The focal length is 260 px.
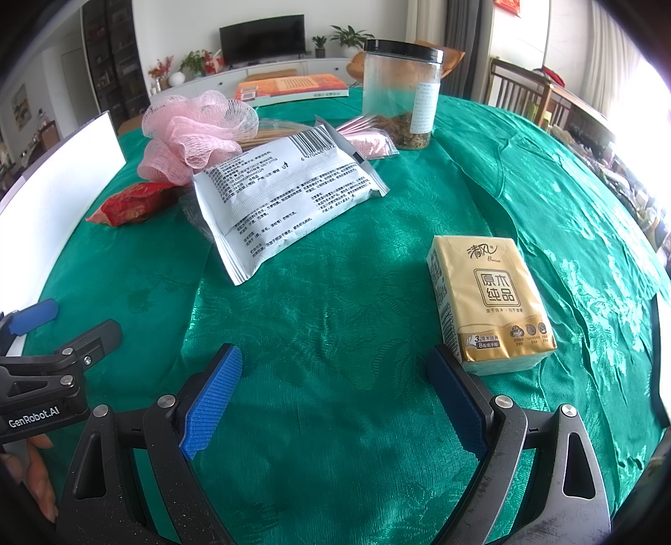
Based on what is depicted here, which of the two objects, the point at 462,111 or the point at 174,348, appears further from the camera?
the point at 462,111

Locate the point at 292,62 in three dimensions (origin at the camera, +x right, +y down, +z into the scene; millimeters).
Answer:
(-379, -2119, 1875)

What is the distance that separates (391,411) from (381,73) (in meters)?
0.28

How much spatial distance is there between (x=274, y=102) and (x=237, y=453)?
18.73 inches

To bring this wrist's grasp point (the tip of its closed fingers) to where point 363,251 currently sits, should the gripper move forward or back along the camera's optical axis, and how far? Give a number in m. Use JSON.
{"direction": "forward", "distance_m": 0.026}

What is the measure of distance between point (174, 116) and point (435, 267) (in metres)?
0.21

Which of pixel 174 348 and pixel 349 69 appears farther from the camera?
pixel 349 69

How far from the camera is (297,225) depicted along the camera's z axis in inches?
5.96

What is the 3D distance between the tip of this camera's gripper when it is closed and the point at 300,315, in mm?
24

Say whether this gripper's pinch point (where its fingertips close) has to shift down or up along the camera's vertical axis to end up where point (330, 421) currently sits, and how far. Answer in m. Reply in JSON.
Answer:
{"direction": "down", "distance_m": 0.025}

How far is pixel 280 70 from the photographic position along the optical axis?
1.92 metres

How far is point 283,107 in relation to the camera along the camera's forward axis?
35.4 centimetres

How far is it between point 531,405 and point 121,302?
25.6 cm

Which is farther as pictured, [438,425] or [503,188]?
[503,188]

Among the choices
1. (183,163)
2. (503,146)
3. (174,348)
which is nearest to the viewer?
(174,348)

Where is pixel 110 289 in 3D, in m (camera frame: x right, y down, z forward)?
(-0.164, 0.008, 0.141)

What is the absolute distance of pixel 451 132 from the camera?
0.29 metres

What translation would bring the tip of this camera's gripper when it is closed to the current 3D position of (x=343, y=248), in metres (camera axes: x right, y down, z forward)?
(0.006, -0.054, 0.028)

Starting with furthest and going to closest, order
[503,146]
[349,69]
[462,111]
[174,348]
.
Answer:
[349,69], [462,111], [503,146], [174,348]

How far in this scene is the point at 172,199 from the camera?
0.17 meters

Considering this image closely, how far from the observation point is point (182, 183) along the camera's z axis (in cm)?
15.7

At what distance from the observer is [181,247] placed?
6.38 inches

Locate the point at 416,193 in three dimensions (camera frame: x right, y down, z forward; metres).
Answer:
(0.068, -0.068, 0.192)

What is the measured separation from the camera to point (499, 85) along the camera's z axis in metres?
1.41

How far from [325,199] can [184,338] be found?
118mm

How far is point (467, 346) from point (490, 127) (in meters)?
0.44

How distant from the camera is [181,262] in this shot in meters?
0.15
